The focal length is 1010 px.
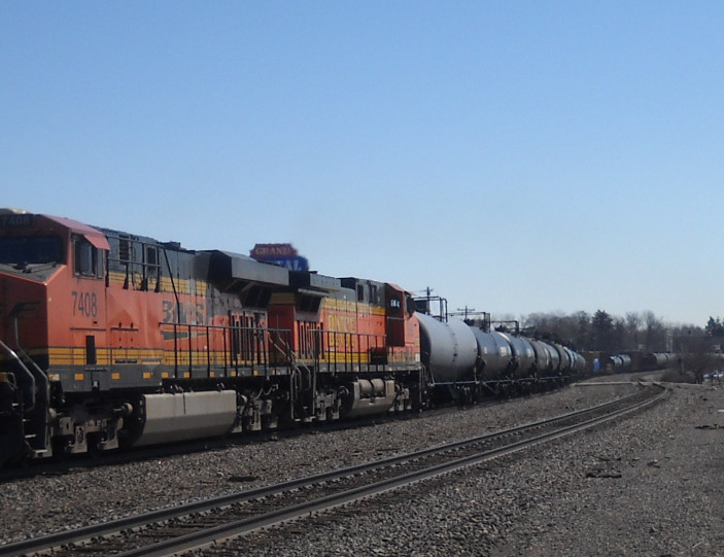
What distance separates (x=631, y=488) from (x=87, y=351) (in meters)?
9.10

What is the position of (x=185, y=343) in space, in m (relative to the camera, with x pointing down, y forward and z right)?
(1.33, 20.62, -3.60)

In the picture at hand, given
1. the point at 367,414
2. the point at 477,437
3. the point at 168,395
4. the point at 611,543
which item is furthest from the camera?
the point at 367,414

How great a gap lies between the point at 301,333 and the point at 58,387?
10623 millimetres

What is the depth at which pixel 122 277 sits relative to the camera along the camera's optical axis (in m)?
18.4

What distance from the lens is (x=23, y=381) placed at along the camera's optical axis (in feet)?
51.2

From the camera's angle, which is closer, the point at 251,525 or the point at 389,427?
the point at 251,525

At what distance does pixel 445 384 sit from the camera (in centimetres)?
3943

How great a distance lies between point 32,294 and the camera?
52.1ft

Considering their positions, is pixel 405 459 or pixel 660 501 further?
pixel 405 459

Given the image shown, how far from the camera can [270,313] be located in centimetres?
2533

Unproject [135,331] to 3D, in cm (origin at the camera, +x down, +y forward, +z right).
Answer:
(97, 1855, -416)

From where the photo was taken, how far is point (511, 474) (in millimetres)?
17101

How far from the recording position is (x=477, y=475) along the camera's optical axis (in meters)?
17.0

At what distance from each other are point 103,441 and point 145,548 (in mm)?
8196

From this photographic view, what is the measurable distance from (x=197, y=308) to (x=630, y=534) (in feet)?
40.3

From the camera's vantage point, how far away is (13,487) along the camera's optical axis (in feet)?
47.9

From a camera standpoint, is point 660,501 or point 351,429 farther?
point 351,429

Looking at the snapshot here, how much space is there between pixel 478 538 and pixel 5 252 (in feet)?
31.4

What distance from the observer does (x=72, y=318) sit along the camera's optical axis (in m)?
16.6

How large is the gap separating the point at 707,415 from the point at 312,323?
1596 centimetres

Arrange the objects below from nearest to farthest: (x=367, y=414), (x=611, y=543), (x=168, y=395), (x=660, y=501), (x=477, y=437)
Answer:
(x=611, y=543), (x=660, y=501), (x=168, y=395), (x=477, y=437), (x=367, y=414)

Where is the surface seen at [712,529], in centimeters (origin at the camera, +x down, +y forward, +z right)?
(290, 1158, 404)
